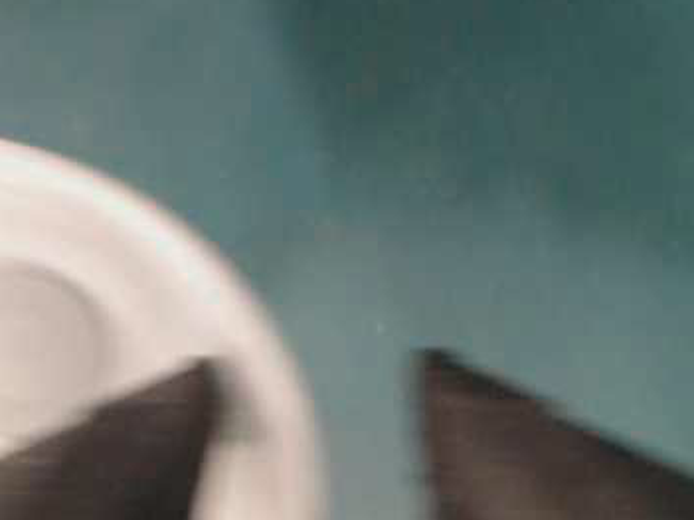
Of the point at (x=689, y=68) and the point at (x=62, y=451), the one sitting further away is the point at (x=689, y=68).
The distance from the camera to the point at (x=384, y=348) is 213 millimeters.
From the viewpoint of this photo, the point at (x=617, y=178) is 209 millimeters away.
